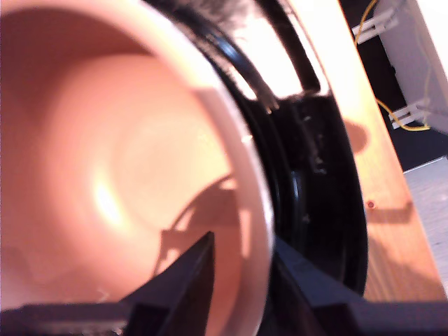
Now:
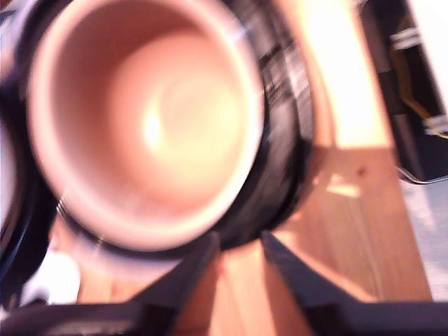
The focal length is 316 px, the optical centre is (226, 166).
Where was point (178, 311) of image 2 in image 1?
on the gripper
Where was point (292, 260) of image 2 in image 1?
on the gripper
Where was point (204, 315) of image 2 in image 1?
on the gripper
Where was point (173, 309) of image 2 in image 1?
on the gripper
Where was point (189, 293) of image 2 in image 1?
on the gripper
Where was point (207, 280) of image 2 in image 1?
on the gripper
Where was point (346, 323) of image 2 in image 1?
on the gripper
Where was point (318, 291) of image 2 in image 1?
on the gripper
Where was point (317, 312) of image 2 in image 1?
on the gripper
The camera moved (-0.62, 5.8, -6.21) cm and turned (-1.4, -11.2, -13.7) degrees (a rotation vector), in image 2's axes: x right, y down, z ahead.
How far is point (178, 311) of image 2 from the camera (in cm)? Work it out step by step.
Same point in image 1: it moves with the camera, so can't triangulate
Depth by eye ≈ 7.8 cm
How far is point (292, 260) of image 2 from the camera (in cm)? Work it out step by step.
Same point in image 1: it moves with the camera, so can't triangulate
Depth by eye ≈ 10.2 cm
